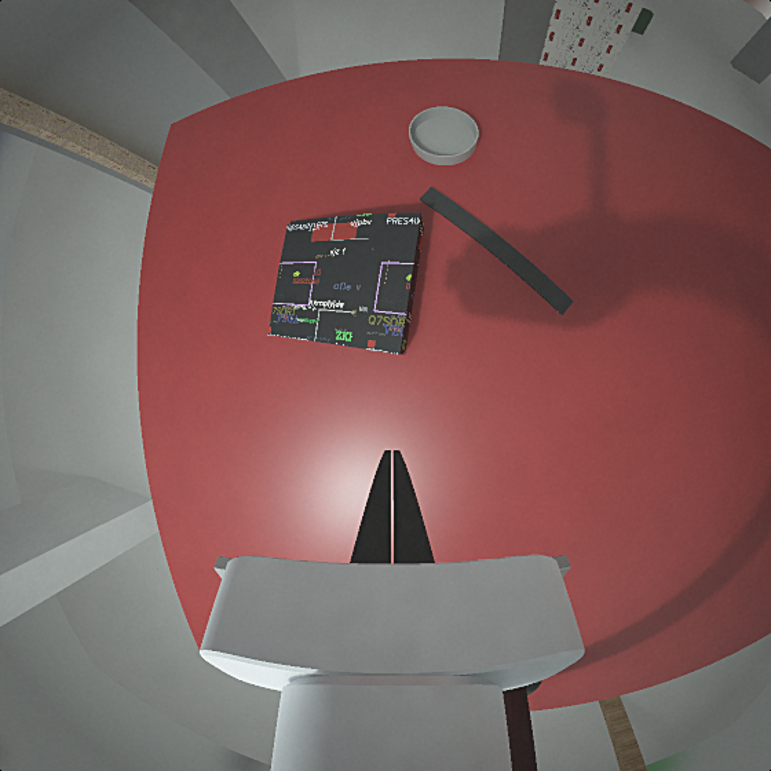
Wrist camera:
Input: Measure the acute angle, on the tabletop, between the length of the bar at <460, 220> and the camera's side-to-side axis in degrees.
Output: 41 degrees.
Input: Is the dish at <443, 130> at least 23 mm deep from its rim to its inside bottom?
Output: No.
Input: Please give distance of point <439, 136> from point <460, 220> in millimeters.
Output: 105 mm.
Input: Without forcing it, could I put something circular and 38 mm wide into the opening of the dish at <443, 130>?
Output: Yes.
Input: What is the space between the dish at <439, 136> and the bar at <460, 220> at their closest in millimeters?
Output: 29 mm.
